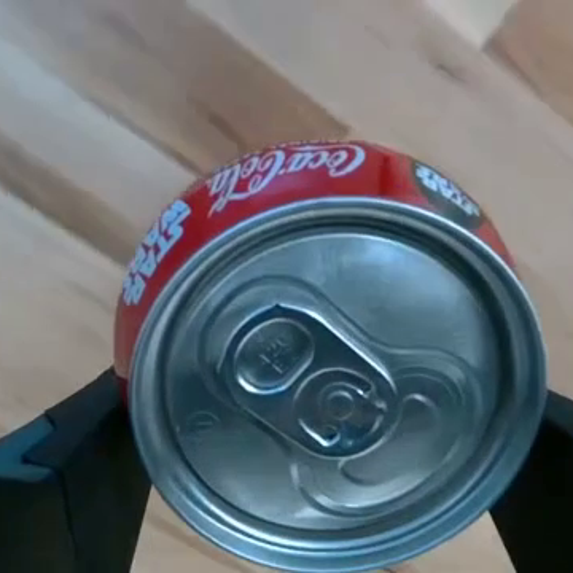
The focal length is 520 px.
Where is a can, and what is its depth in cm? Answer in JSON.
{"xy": [331, 352], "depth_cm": 7.4}
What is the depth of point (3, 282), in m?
0.192
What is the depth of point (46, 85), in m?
0.170
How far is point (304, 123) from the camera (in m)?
0.173
